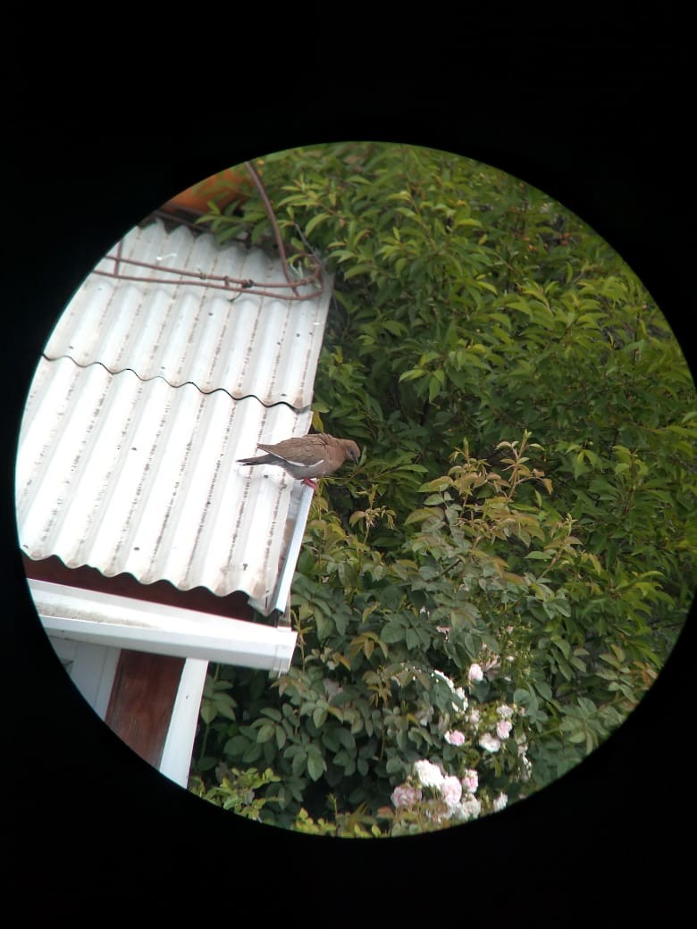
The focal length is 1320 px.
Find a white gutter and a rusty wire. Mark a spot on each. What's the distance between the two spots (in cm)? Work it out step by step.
White gutter: at (160, 628), depth ≈ 258.5 cm
Rusty wire: at (226, 279), depth ≈ 357.2 cm
Difference across the image ≈ 82.4 cm
Depth difference = 357.2 - 258.5 = 98.7 cm
Straight-line distance = sqrt(difference across the image^2 + depth difference^2) = sqrt(82.4^2 + 98.7^2) = 128.6 cm
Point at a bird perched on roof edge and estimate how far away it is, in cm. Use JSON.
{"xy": [307, 456], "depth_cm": 300.0}
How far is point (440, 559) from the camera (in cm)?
339.4
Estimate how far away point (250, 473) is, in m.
2.99
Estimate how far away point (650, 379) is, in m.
3.57
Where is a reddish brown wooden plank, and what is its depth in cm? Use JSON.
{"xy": [144, 700], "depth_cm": 288.0}
